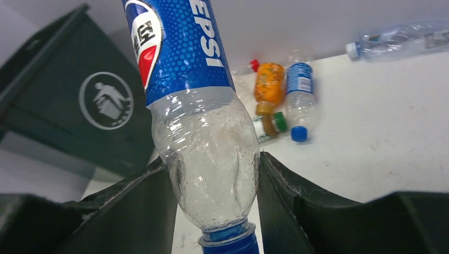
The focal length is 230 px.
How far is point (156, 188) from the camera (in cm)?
8.8
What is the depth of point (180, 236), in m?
0.464
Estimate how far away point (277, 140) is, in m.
0.481
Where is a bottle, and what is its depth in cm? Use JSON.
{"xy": [205, 137], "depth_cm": 10.9}
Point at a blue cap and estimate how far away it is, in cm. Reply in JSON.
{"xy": [298, 134], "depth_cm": 42.8}
